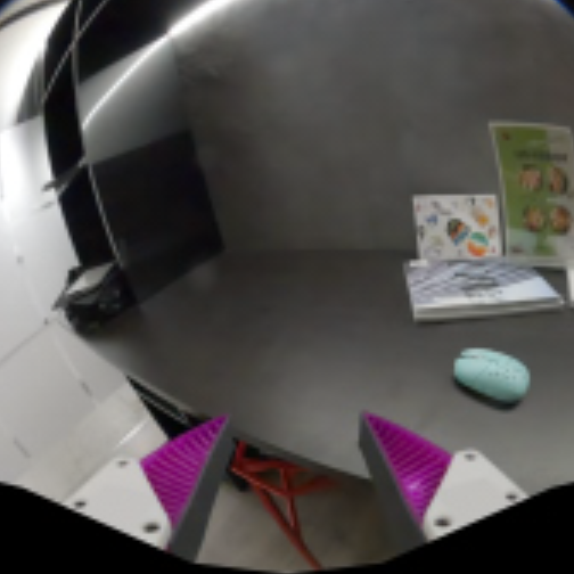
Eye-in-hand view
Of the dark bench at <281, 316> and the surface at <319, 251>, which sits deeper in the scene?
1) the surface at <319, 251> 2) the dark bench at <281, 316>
1)
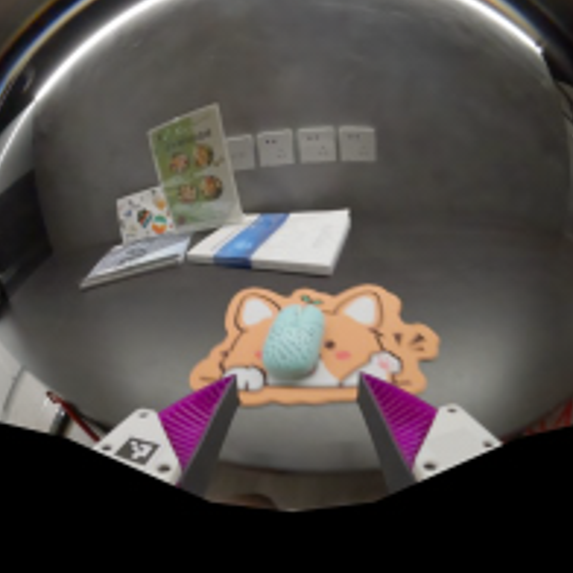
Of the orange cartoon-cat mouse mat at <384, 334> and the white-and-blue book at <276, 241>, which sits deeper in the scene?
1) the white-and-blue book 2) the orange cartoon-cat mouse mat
1)
